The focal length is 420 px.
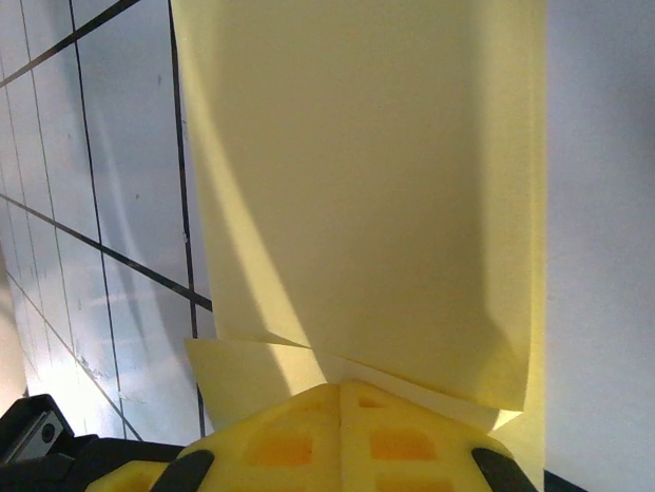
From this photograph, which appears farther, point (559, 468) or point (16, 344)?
point (16, 344)

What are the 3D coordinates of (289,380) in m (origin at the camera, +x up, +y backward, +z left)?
(-0.035, -0.108, 0.010)

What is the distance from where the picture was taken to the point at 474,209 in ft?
0.21

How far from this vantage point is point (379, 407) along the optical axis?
0.254 feet

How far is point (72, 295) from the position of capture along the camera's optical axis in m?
0.28

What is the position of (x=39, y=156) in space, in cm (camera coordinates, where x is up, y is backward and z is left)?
(6.1, -28.5, 19.8)

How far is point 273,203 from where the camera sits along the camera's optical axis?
0.10 metres

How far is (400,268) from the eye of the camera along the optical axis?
0.08m

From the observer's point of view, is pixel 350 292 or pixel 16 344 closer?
pixel 350 292

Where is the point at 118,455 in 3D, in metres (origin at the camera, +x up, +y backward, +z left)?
(-0.059, -0.117, 0.059)

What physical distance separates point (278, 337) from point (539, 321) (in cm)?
6.6

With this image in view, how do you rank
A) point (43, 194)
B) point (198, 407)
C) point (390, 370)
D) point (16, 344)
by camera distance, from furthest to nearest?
point (16, 344)
point (43, 194)
point (198, 407)
point (390, 370)

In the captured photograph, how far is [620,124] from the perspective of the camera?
0.167 ft

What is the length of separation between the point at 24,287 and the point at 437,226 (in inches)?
19.75

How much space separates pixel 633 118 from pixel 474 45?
2.4 cm

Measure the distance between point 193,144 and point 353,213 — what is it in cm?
6.6

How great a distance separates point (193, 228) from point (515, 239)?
0.10 meters

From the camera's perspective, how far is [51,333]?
0.37 metres

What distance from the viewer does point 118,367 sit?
0.746ft

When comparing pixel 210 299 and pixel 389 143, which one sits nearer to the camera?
pixel 389 143

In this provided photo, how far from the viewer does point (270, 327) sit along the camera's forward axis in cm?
11.1

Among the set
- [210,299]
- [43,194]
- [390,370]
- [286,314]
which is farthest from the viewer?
[43,194]

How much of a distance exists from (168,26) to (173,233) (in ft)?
0.22
